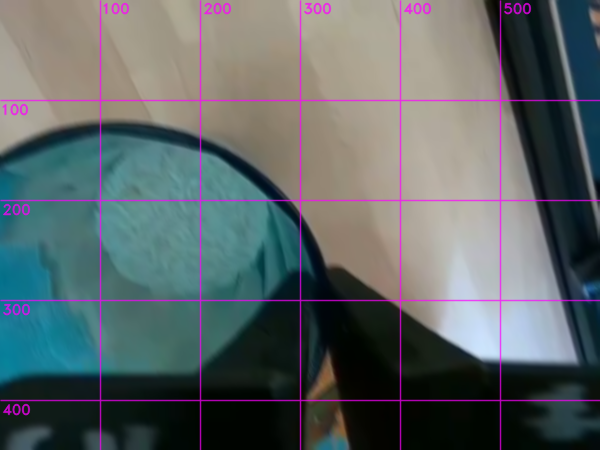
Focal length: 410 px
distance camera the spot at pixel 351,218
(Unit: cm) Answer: about 25.4 centimetres
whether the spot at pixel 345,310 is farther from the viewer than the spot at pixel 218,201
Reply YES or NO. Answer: NO
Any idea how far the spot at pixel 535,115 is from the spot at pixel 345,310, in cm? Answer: about 22.1 centimetres
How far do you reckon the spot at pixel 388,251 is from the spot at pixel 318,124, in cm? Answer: about 9.2 centimetres
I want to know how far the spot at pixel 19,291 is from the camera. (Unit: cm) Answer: about 10.1 centimetres
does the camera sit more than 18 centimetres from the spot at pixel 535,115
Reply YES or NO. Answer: YES
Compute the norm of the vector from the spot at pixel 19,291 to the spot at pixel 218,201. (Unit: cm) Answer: about 5.8 centimetres
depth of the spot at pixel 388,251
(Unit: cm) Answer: about 26.3 centimetres
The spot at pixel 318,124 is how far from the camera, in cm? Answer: about 23.5 centimetres
